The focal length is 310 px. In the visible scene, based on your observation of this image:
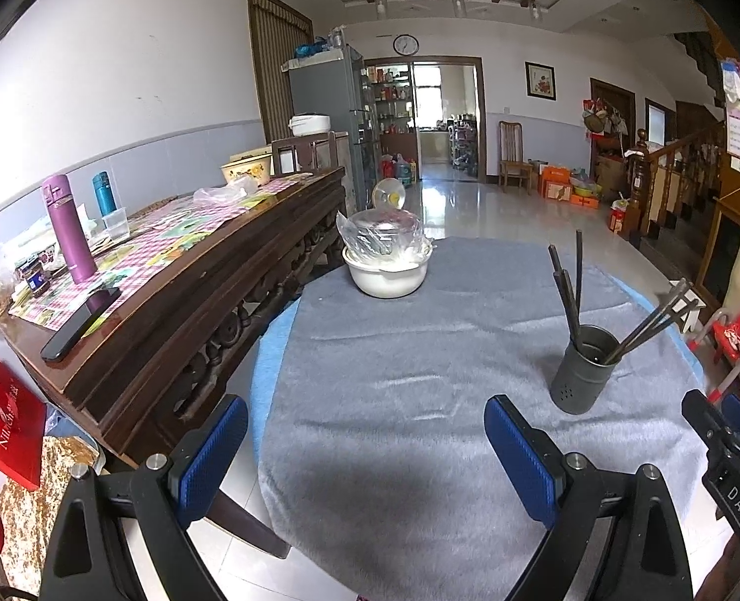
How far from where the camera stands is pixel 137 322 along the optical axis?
0.275 metres

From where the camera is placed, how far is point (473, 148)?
168.46 inches

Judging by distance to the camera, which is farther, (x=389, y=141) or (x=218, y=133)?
(x=389, y=141)

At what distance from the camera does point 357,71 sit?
8.078ft

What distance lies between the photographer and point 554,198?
138.20 inches

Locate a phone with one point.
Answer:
[82,324]

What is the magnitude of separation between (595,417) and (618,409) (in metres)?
0.050

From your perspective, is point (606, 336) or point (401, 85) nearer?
point (606, 336)

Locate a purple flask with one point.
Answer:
[68, 227]

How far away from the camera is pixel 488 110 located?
3.619 meters

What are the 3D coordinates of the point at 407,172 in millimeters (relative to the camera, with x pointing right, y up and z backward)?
(531, 1814, -4044)

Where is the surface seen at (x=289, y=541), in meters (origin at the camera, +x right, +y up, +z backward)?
(-0.081, -0.244, -0.230)

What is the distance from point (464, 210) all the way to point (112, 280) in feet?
10.641

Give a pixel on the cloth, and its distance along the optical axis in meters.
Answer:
(414, 370), 0.444 meters

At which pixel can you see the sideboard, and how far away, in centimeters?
[191,290], 37.1 centimeters

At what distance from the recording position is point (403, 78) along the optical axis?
3656 mm

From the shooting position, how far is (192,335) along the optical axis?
0.374m

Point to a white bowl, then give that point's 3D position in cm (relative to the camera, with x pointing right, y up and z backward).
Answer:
(388, 276), at (3.5, 4.4, -57.3)

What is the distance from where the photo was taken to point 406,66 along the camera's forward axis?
3.550 m

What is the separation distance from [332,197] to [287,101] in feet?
7.691

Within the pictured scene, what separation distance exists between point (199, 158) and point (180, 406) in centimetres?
171.0

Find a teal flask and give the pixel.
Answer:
(102, 194)

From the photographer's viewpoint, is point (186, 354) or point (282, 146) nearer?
point (186, 354)
